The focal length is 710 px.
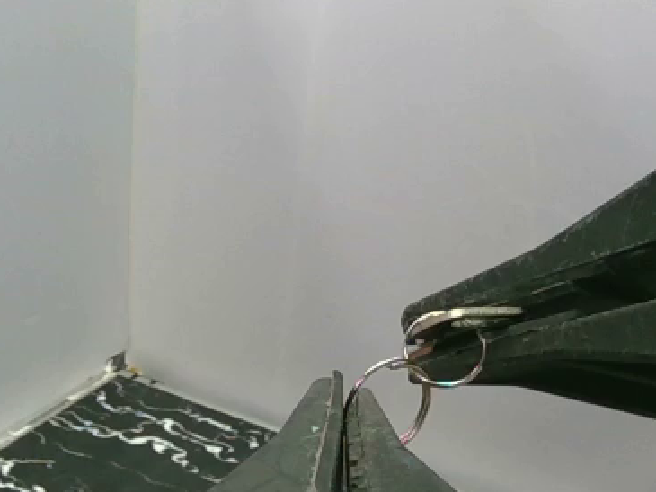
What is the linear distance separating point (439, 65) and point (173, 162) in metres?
0.353

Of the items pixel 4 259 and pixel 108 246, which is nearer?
pixel 4 259

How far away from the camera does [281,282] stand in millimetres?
858

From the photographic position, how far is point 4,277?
773 millimetres

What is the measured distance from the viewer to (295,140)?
2.629 ft

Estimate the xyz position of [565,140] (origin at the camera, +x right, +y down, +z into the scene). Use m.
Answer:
(0.227, -0.099, 0.676)

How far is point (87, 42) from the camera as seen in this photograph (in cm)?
80.4

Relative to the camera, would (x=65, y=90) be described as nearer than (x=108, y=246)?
Yes

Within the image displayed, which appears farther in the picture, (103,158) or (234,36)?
(103,158)

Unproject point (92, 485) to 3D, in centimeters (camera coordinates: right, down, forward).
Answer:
(-24.8, 25.2, 72.6)

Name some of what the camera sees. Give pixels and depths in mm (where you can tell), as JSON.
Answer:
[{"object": "thin wire keyring", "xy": [423, 412]}, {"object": "silvery key", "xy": [468, 315], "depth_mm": 159}]

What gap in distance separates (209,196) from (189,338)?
20.3cm

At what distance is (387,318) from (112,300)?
1.255 feet

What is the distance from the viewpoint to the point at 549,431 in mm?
768

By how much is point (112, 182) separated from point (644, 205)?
0.826m

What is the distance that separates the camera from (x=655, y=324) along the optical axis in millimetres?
134

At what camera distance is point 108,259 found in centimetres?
92.0

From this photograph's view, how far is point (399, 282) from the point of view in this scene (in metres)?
0.790
